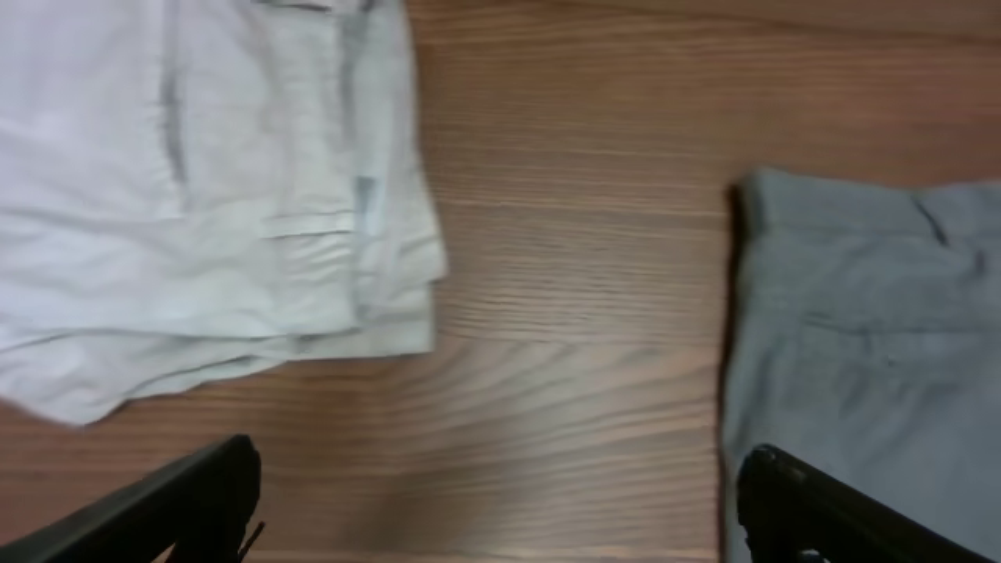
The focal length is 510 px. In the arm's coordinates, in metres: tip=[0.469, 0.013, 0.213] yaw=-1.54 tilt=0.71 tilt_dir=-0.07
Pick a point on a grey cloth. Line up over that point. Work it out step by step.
Grey cloth: pixel (864, 369)
Going straight down, the gripper lands at: (467, 427)
Gap right in the picture ~ 0.261 m
Gap up in the picture ~ 0.037 m
Picture right, in the arm's axes = (cos(yaw), sin(yaw)) = (cos(-1.54), sin(-1.54)) = (0.031, -1.000)
Picture up, in the arm's axes = (-sin(yaw), cos(yaw)) = (1.000, 0.031)
Move = gap right * picture right + gap up * picture up = 0.261 * (0.031, -1.000) + 0.037 * (1.000, 0.031) = (0.045, -0.260) m
Goal = tip + move = (0.469, 0.013) + (0.045, -0.260) = (0.514, -0.247) m
Distance to move = sqrt(0.045**2 + (-0.260)**2) = 0.264 m
Lined up to begin with (within 0.02 m)? 0.264 >= 0.02, so no
